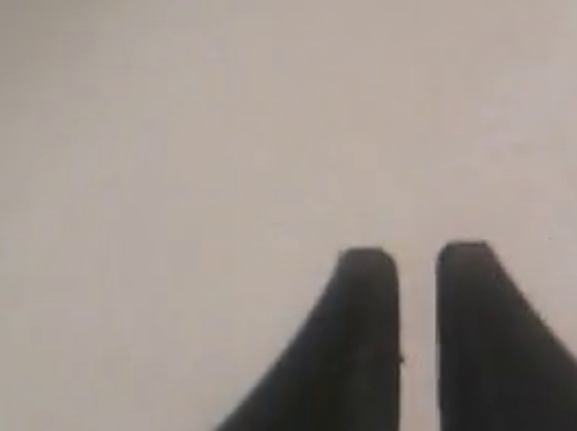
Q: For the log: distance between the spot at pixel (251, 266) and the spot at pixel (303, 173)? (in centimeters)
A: ~3.6 centimeters
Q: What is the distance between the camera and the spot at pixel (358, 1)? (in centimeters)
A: ~36.8 centimeters
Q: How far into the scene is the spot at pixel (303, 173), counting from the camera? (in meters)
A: ~0.366 meters
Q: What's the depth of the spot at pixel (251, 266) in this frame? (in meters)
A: ~0.369 meters
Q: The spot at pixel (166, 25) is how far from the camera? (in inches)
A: ~15.7 inches
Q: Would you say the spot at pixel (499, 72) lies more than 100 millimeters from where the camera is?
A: yes
